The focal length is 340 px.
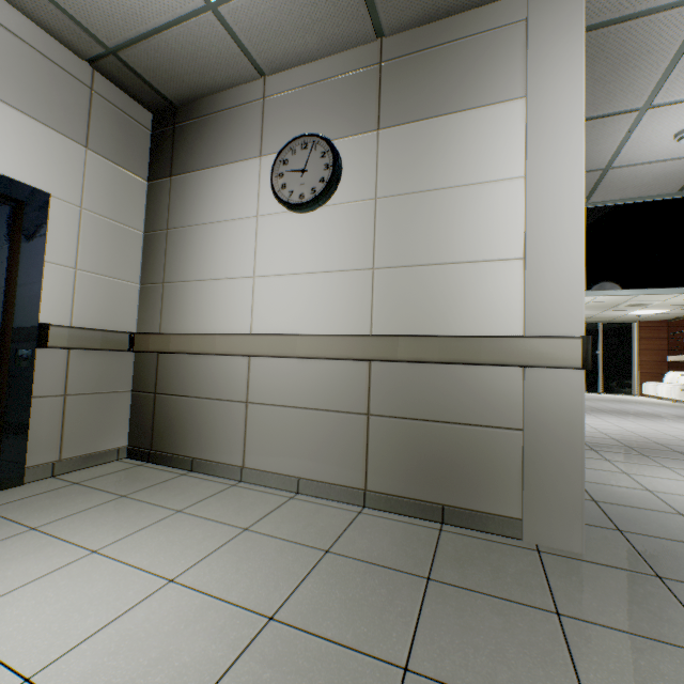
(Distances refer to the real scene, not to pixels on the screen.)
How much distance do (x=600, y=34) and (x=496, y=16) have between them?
32.6 inches

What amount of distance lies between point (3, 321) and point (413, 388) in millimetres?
2866

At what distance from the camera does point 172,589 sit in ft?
4.60

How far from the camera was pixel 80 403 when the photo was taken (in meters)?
2.78

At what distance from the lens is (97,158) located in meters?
2.87

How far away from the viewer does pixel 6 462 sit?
91.6 inches

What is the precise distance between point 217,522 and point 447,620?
1.32m

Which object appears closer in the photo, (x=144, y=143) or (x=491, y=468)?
(x=491, y=468)

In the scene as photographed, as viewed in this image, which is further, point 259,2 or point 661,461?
point 661,461

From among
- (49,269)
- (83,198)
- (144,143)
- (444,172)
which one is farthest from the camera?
(144,143)

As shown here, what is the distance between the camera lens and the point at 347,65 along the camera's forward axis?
2561 mm

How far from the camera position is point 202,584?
1.44 m

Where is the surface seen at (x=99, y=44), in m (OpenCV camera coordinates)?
(-1.85, -2.28, 2.62)

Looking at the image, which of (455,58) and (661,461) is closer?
(455,58)

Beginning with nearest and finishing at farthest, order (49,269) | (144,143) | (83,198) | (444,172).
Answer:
1. (444,172)
2. (49,269)
3. (83,198)
4. (144,143)

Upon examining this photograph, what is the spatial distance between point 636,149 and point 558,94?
2.46 m

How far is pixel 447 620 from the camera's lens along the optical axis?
1292mm

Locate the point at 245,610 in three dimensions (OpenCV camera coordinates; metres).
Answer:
(-0.37, 1.02, 1.30)

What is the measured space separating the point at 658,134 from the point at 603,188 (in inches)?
41.6

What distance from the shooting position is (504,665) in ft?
3.63

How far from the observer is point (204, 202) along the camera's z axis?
3.01 metres

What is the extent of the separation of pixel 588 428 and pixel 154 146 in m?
7.33

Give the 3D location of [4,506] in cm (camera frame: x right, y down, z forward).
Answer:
(-205, 100, 208)
